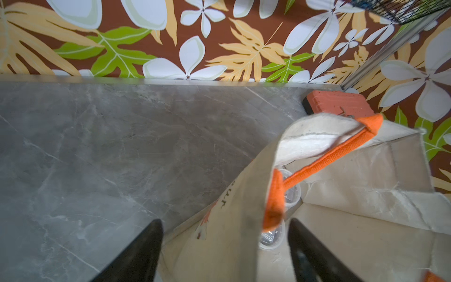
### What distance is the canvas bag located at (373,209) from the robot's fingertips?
Approximately 0.282m

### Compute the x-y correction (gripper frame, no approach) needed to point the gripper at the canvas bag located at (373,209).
Right 0.233m / down 0.115m

